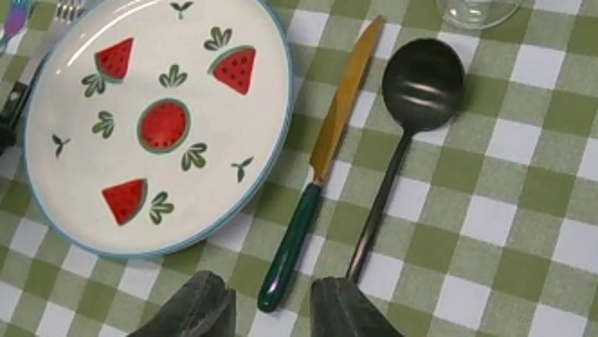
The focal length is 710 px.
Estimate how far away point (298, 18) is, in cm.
47.3
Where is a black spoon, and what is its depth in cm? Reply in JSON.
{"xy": [424, 72], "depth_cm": 40.4}
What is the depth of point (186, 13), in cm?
49.8
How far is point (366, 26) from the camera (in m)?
0.453
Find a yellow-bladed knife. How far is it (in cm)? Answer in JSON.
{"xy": [280, 274], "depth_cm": 41.6}
